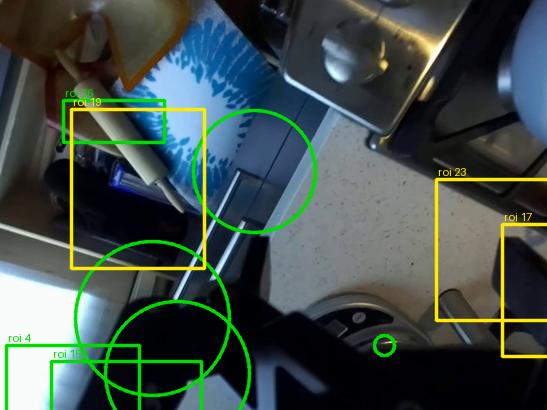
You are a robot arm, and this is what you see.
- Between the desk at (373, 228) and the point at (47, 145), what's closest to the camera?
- The desk at (373, 228) is closer to the camera.
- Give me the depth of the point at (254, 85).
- I'd estimate 93.2 centimetres.
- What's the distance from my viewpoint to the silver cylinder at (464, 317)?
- I'd say 45.7 centimetres.
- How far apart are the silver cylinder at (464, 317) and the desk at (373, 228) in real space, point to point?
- Just about 15.1 centimetres.
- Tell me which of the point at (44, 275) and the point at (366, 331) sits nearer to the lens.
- The closer one is the point at (366, 331).
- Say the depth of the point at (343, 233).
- The depth is 43.5 centimetres.
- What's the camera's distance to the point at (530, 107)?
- I'd estimate 29.7 centimetres.
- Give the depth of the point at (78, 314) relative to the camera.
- Close to 127.5 centimetres.
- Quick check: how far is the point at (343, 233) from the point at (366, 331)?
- Looks like 12.5 centimetres.
